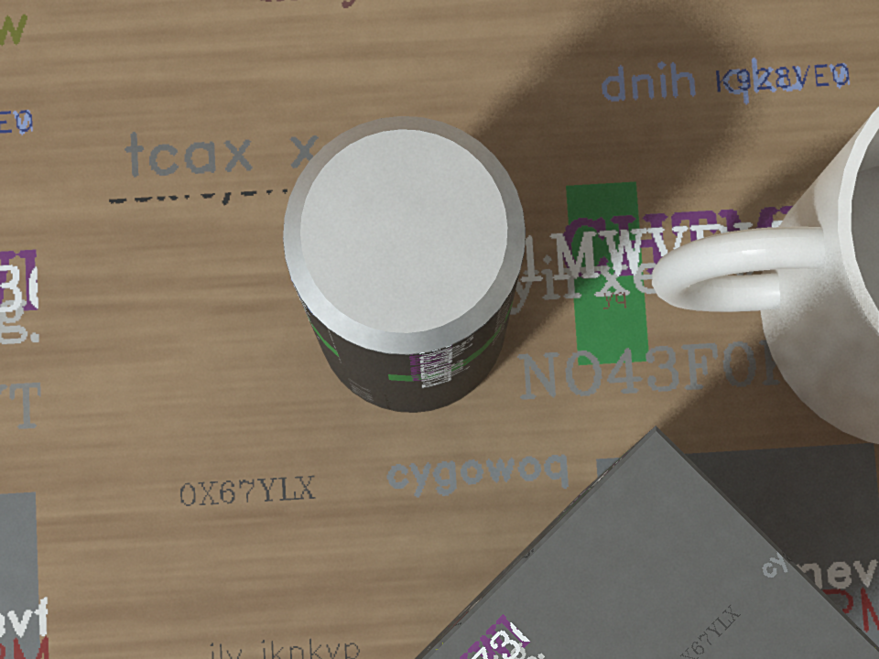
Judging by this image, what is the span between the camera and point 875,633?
55.8 centimetres

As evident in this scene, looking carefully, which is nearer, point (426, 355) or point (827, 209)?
point (426, 355)

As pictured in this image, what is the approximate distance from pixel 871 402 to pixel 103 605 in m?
0.216

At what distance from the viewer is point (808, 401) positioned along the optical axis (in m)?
0.562

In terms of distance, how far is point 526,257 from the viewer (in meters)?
0.573

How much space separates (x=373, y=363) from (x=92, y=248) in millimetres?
142

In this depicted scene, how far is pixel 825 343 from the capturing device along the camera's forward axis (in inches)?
19.87

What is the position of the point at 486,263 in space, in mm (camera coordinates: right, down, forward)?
(10, -14, 437)

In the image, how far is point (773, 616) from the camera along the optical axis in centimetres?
36.3

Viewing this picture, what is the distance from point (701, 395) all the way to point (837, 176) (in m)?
0.113

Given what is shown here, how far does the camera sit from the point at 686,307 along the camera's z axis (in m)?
0.535

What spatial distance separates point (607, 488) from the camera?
1.201ft

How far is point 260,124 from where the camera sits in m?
0.579

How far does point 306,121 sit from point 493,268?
0.517ft

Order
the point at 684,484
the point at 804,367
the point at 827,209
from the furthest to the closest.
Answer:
the point at 804,367 → the point at 827,209 → the point at 684,484

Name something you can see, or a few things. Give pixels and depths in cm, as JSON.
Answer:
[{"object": "can", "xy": [406, 259], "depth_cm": 43.7}]

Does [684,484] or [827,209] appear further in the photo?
[827,209]

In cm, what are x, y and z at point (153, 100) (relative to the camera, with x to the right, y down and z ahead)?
(-8.2, -6.6, 58.0)
